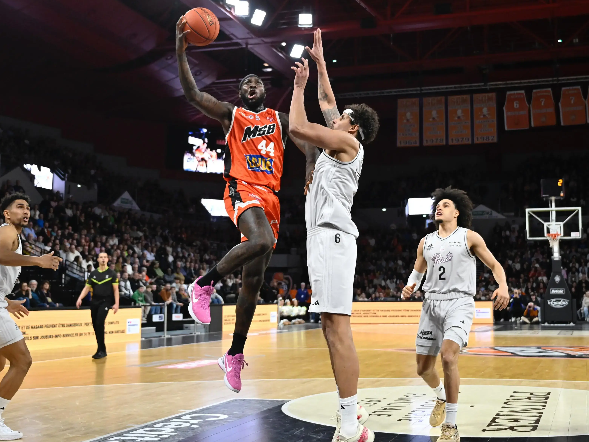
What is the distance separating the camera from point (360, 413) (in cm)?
424

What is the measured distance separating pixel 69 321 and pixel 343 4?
12.3 m

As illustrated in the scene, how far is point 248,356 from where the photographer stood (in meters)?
12.4

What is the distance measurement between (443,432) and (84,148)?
23.1 meters

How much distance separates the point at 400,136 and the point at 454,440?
17229mm

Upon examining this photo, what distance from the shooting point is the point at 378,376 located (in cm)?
911

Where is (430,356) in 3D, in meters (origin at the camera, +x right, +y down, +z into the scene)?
(1.08, 1.07, 5.48)

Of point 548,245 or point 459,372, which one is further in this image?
point 548,245

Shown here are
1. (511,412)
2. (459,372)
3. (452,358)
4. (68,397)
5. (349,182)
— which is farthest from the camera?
(459,372)

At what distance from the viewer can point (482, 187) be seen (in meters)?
29.4

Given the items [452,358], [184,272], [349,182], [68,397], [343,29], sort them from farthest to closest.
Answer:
[184,272], [343,29], [68,397], [452,358], [349,182]

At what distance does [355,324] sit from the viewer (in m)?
23.0

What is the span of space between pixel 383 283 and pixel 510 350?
47.8 ft

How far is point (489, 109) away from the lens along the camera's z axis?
2068 centimetres

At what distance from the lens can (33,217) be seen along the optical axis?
19.6 meters

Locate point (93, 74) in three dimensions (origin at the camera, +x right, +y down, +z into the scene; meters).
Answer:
(-6.33, -4.63, 22.08)

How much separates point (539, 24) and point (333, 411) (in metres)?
18.9

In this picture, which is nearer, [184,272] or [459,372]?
[459,372]

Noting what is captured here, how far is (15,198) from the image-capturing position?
5.89m

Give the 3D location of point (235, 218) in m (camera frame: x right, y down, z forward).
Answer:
(-0.42, -0.02, 5.05)

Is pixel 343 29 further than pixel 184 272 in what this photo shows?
No

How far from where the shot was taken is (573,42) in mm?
21152

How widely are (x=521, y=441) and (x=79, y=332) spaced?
483 inches
